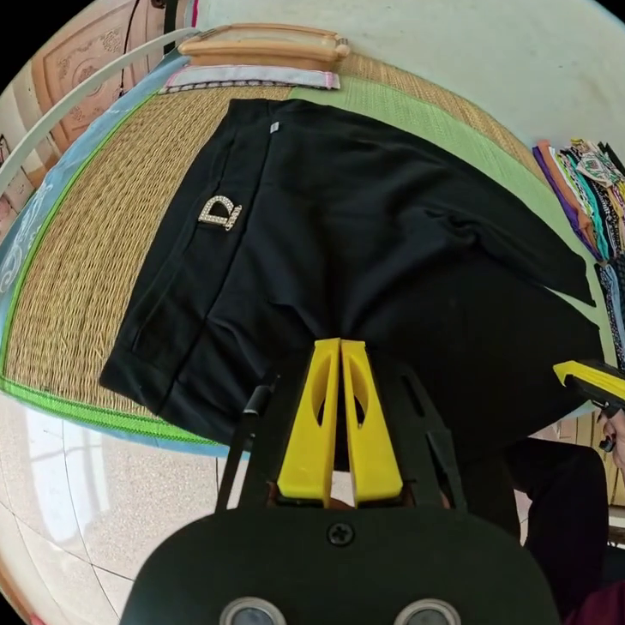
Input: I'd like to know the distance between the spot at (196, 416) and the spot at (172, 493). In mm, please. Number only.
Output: 703
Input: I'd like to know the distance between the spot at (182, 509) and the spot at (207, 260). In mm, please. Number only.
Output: 807
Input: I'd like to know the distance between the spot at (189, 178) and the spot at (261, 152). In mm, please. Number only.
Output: 98
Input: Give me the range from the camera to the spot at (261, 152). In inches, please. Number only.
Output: 11.1
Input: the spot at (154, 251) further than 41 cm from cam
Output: no
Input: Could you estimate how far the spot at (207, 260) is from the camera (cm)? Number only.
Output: 23.0
